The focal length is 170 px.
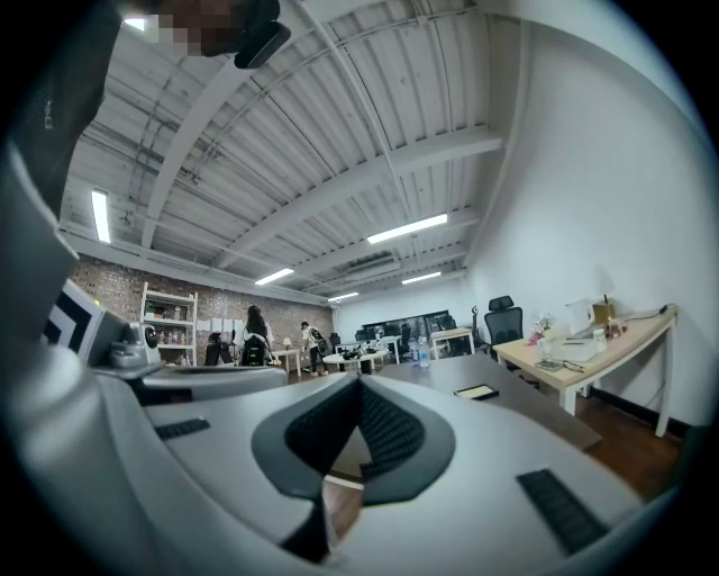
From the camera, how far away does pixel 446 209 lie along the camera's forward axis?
2.921 metres

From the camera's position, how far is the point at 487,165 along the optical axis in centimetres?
178.8

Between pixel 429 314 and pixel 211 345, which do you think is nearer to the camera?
pixel 211 345

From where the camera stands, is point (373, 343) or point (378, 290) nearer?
point (373, 343)

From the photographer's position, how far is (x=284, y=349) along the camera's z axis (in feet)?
15.010

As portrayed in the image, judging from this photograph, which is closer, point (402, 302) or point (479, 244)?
point (479, 244)

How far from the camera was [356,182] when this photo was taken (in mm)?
1804

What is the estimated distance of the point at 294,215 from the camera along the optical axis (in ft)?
7.029

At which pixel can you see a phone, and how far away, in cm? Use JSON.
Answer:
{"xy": [479, 390], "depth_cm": 53.5}

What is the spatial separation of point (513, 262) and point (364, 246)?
2.796 meters

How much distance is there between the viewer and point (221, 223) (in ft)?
7.639

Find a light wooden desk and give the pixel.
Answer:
[617, 347]

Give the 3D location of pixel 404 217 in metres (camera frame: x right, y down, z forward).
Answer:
(0.840, -1.277, 3.019)

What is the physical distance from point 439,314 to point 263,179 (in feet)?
16.323

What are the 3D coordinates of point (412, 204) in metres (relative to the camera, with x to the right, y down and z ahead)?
(0.908, -1.406, 2.706)

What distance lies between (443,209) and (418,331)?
11.387ft

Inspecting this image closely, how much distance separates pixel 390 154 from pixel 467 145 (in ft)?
2.875

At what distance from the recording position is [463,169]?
1.984 meters

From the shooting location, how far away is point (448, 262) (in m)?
4.656
